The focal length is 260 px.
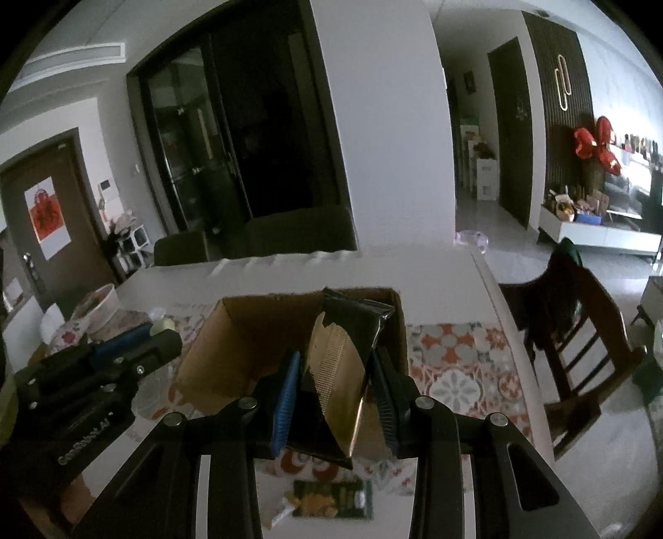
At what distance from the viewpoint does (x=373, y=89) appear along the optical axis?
0.98 m

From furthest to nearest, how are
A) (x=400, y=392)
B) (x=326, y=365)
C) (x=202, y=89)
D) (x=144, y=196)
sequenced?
(x=144, y=196), (x=202, y=89), (x=326, y=365), (x=400, y=392)

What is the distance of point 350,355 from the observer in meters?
0.12

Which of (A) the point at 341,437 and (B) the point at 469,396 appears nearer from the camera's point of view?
(A) the point at 341,437

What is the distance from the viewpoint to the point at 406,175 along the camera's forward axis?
4.014 ft

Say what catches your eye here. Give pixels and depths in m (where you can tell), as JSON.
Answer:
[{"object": "open cardboard box", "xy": [207, 357], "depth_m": 0.274}, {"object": "white bowl", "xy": [100, 307]}, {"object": "wooden chair", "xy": [580, 332]}]

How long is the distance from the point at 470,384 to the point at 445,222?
48.00 inches

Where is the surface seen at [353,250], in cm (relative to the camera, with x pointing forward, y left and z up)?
(72.3, -5.1, 10.0)

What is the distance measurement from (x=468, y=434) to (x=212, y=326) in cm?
30.3

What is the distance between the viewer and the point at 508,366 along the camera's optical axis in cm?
30.8

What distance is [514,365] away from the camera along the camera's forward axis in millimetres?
307

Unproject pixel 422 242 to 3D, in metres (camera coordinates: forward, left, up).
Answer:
(1.433, -0.507, 0.254)

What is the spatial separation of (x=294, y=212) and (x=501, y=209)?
3.02m

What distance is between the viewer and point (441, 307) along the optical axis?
449mm

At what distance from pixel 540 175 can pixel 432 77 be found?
158.4 cm

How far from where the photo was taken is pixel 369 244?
1500 mm

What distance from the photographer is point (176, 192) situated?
64.68 inches

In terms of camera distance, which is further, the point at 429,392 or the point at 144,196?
the point at 144,196
